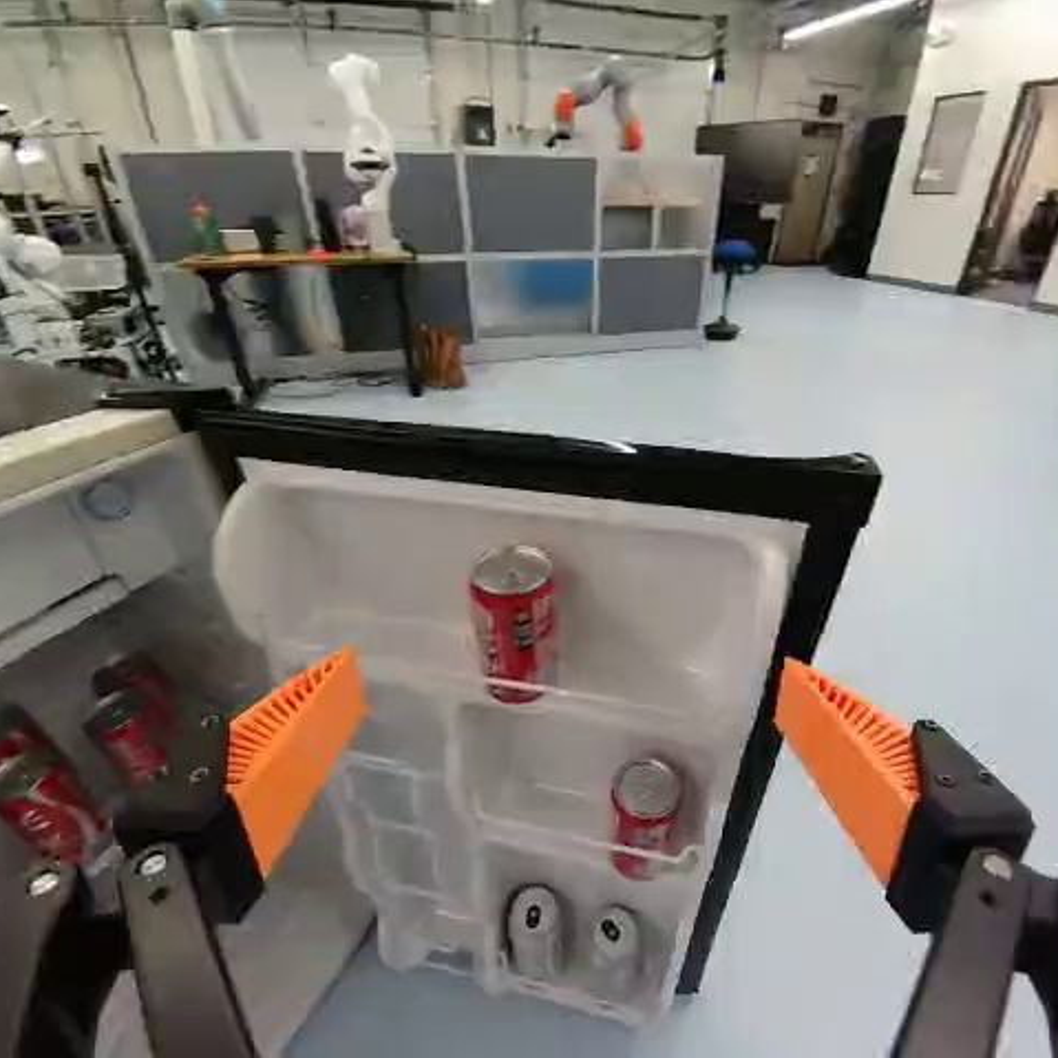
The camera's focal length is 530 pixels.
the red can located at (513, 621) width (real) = 5.2 cm
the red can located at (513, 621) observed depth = 33.8 cm
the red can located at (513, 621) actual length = 11.1 cm
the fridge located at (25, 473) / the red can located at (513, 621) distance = 31.3 cm
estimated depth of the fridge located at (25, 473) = 31.7 cm
